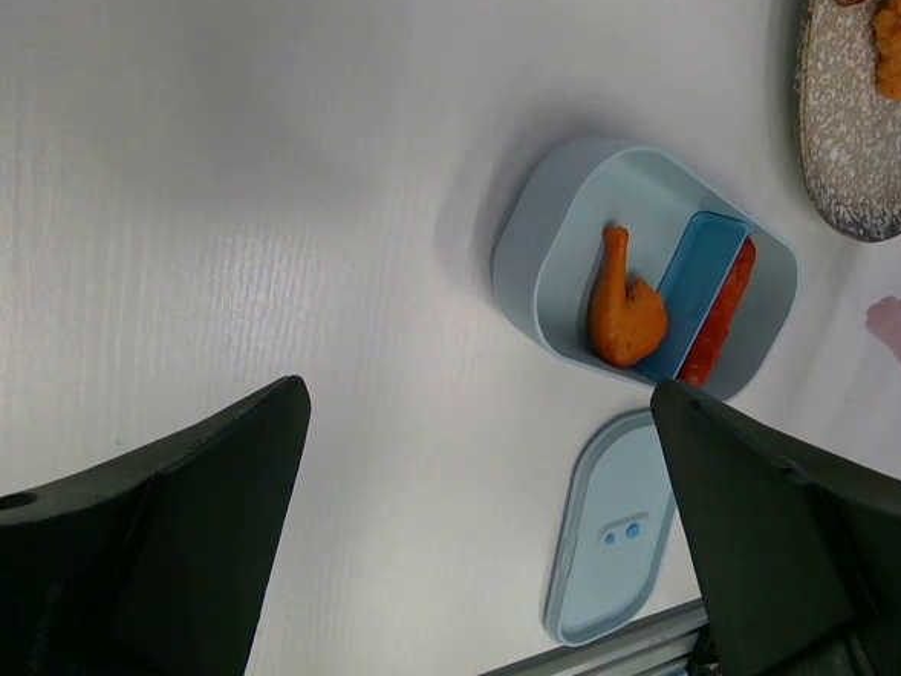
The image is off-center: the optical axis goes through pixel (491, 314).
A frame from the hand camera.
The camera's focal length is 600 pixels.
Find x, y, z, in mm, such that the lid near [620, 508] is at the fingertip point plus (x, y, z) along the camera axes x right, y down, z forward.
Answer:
88, 110, 248
